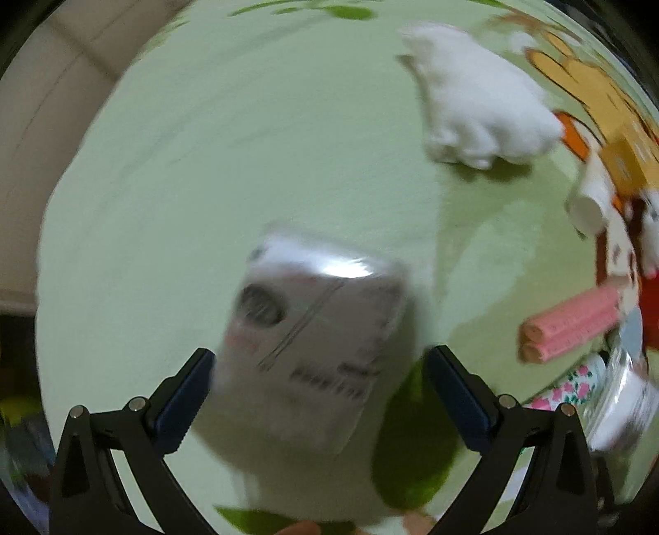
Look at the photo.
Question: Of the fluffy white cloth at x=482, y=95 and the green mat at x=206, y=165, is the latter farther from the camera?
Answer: Yes

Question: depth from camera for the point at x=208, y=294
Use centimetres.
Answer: 12.2 centimetres from the camera.

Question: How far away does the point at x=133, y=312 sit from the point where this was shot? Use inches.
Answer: The camera is 5.1 inches from the point at x=133, y=312.

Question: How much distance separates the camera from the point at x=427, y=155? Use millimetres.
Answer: About 114 millimetres from the camera.

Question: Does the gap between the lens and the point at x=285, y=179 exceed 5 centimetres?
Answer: Yes

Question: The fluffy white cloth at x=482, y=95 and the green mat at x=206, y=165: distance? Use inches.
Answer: Just about 6.2 inches.

